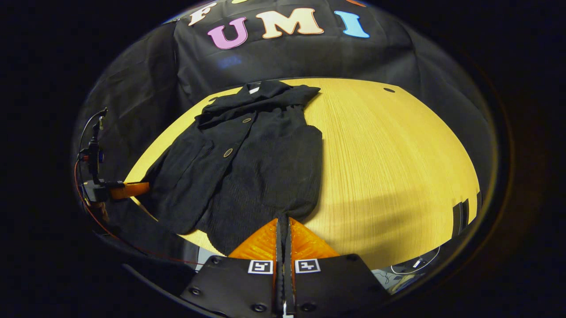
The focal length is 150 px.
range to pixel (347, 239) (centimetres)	13.3
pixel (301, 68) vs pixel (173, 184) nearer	pixel (173, 184)
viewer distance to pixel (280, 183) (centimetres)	18.3
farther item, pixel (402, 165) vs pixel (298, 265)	pixel (402, 165)
